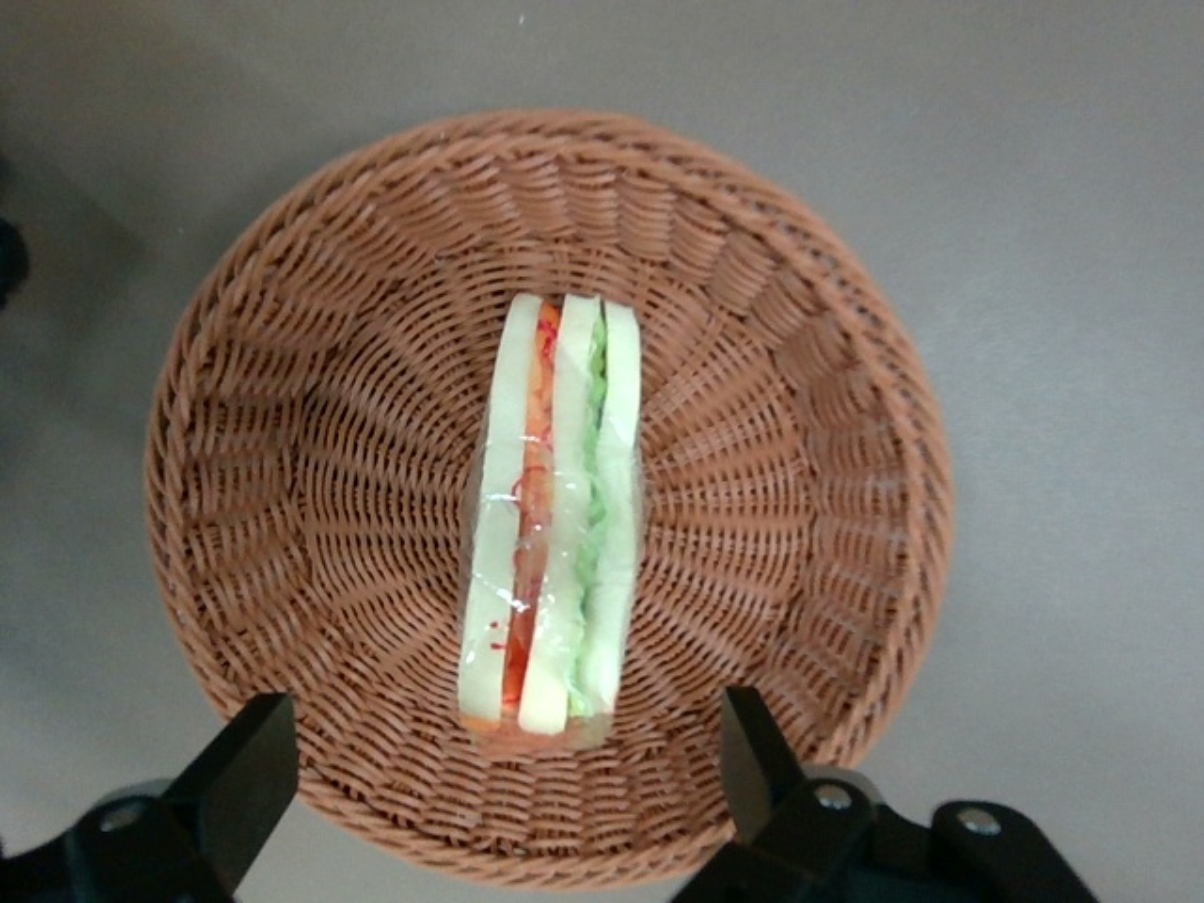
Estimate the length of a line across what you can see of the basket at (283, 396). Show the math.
Actual size ≈ 29.1 cm
Edge pixels: (217, 707), (869, 285)
Size in pixels = sqrt((869 - 217)^2 + (707 - 285)^2) = 777 px
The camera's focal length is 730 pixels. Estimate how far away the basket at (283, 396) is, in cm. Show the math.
Distance from the camera = focal length * actual size / size in pixels = 730 * 29.1 / 777 = 27.3 cm
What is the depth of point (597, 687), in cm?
20.1
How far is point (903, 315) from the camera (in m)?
0.292
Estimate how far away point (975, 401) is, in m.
0.298
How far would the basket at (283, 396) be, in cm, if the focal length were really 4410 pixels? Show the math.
Distance from the camera = focal length * actual size / size in pixels = 4410 * 29.1 / 777 = 165.2 cm
